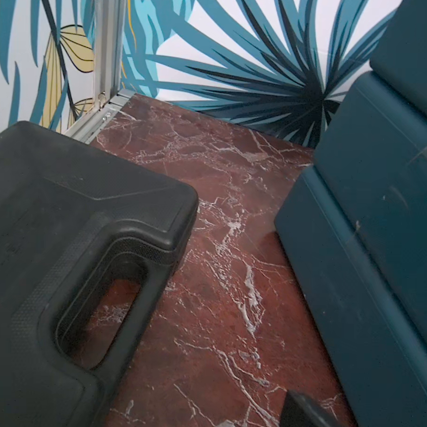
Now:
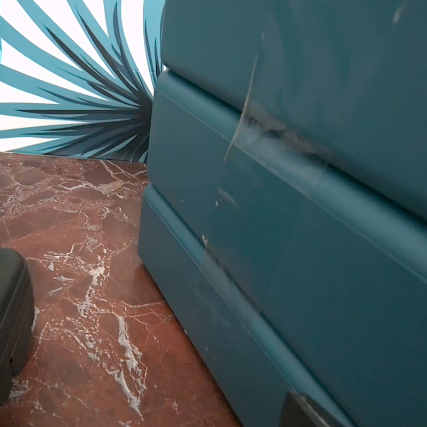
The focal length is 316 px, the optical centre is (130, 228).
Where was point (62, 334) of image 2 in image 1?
[201, 262]
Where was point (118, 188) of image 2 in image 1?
[262, 160]
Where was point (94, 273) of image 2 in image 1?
[231, 226]
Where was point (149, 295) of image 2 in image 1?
[276, 258]
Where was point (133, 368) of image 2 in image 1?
[253, 305]
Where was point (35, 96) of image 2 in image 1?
[208, 57]
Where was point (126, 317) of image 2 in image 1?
[253, 268]
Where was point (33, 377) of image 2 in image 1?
[178, 282]
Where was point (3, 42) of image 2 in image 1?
[196, 3]
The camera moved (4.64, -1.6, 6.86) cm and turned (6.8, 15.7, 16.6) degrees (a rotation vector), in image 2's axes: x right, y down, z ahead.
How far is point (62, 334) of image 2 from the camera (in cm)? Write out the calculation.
In image 1: (201, 262)
Lens distortion: small, but non-square pixels can throw off triangulation
Depth ≈ 22.8 cm
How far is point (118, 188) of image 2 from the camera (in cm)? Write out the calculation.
In image 1: (262, 160)
Lens distortion: small, but non-square pixels can throw off triangulation
Depth ≈ 37.9 cm
